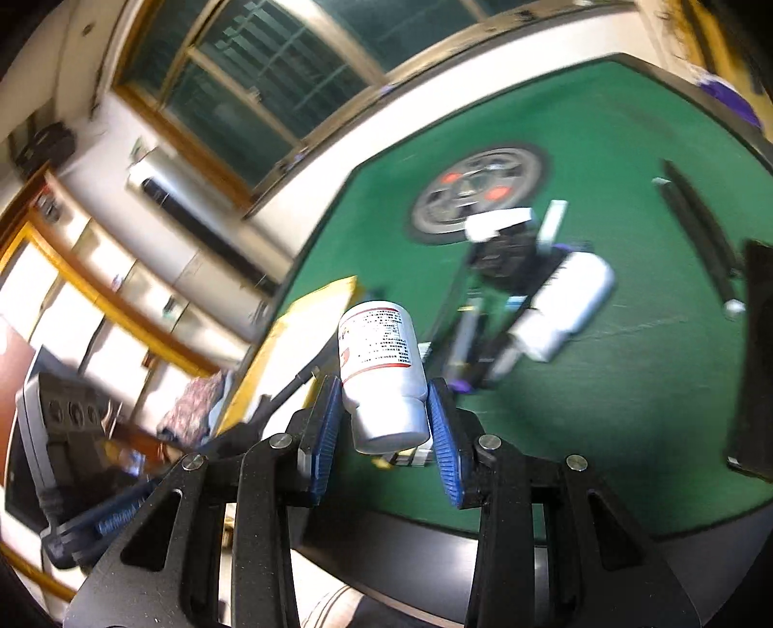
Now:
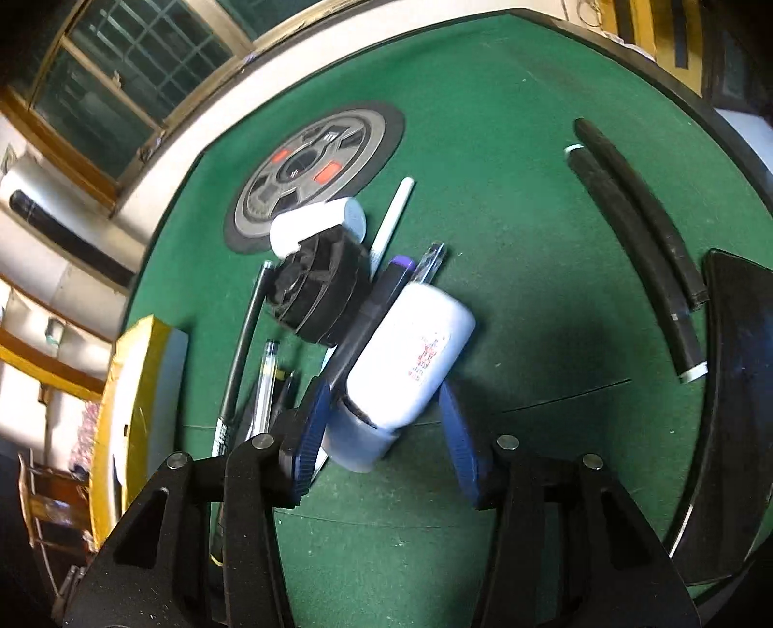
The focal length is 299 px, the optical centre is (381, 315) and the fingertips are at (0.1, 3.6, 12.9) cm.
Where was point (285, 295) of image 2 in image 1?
[487, 261]
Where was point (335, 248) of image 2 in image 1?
[519, 237]
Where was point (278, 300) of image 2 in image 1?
[481, 264]
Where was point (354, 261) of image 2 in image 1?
[532, 245]
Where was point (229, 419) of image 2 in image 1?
[434, 344]
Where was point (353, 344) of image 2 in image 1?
[538, 288]
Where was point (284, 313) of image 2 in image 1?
[487, 271]
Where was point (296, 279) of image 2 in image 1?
[497, 252]
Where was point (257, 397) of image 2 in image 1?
[459, 329]
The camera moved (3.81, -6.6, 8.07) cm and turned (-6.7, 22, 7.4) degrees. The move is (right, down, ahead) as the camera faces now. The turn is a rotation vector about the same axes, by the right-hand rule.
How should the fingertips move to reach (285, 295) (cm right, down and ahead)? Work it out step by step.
In image 1: (487, 261)
Lens distortion: too large to triangulate
Estimated depth ≈ 15.5 cm
Right of the camera ≈ -5.2 cm
Down from the camera ≈ -1.1 cm
From the fingertips = (right, down, depth) - fingertips = (-5.2, -1.1, 15.5) - (0.1, 3.6, 12.9) = (-5.3, -4.7, 2.6) cm
Is that point where the fingertips would close? no
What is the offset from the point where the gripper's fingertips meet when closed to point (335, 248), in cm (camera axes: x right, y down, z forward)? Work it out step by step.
In image 1: (519, 237)
Lens distortion: too large to triangulate
Estimated depth ≈ 14.4 cm
Right of the camera = (x - centre x) × depth / focal length = (335 - 381) × 14.4 / 299 = -2.2 cm
Down from the camera = (y - centre y) × depth / focal length = (248 - 315) × 14.4 / 299 = -3.2 cm
From the fingertips = (right, down, depth) - fingertips = (-2.2, -3.2, 14.4) - (0.1, 3.6, 12.9) = (-2.3, -6.8, 1.5) cm
Is that point where the fingertips would close? no
